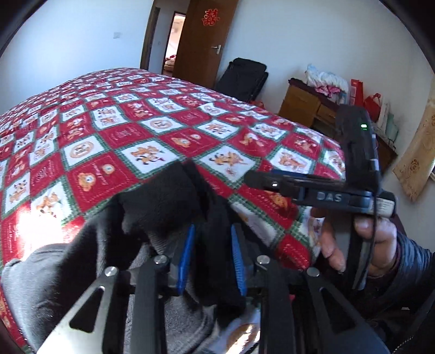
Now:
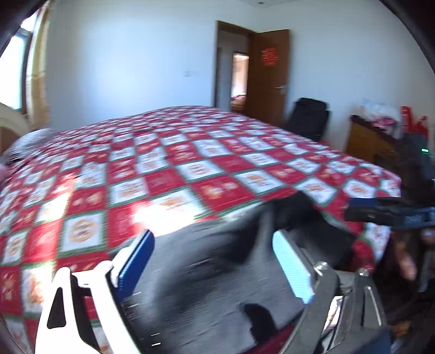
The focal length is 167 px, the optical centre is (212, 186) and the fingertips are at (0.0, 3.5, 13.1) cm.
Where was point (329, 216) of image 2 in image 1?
[238, 201]
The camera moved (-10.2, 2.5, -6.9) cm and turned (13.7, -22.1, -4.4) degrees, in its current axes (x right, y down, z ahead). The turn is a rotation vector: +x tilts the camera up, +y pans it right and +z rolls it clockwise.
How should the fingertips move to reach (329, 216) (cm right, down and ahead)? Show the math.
Match in image 1: (238, 201)
Lens distortion: too large to triangulate
Depth ≈ 26.0 cm
Right of the camera ≈ 22.5 cm
Down from the camera ≈ 5.8 cm
From the fingertips = (right, down, depth) - fingertips = (22.5, 5.8, 26.0) - (0.0, 3.5, 13.1) = (22.5, 2.3, 12.9) cm
Is that point where the fingertips would close? no
